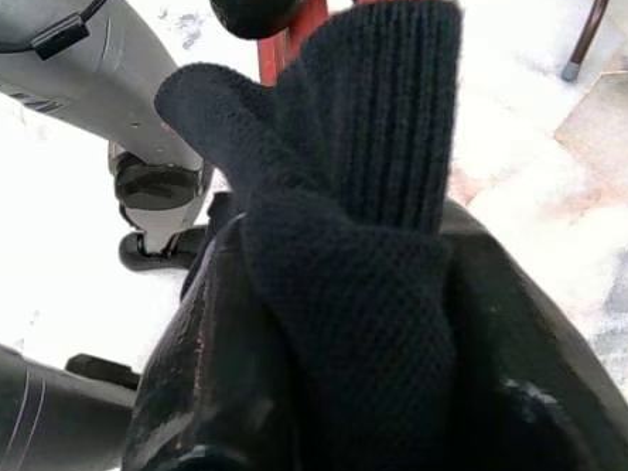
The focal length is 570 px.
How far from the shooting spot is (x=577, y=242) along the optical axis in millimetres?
912

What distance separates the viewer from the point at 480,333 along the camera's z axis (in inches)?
2.40

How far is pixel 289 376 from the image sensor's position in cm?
5.8

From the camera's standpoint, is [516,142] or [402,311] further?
[516,142]

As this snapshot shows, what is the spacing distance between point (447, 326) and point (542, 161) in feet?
3.171

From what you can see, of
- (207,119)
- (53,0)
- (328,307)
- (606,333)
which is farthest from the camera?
(606,333)

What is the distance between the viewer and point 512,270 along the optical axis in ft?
0.230

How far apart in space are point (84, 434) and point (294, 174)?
34.2 centimetres

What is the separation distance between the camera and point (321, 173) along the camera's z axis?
0.210 ft

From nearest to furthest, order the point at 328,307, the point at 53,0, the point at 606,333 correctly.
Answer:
the point at 328,307, the point at 53,0, the point at 606,333

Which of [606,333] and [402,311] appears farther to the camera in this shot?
[606,333]

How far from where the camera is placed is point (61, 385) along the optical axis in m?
0.340

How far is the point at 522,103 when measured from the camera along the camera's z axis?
98.0 cm

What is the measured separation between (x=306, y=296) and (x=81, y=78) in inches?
12.56

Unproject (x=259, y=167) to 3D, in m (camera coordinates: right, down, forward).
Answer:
(-0.007, -0.008, 0.069)

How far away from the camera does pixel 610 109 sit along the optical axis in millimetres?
983

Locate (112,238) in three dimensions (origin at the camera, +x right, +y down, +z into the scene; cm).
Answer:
(-30.9, 0.5, 85.2)

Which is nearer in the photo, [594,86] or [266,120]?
[266,120]

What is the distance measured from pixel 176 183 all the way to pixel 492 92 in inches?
27.16

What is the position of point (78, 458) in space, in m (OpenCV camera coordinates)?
(-0.150, 0.142, 0.344)

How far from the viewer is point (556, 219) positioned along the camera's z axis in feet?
3.023

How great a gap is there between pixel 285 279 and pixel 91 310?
82.7 centimetres
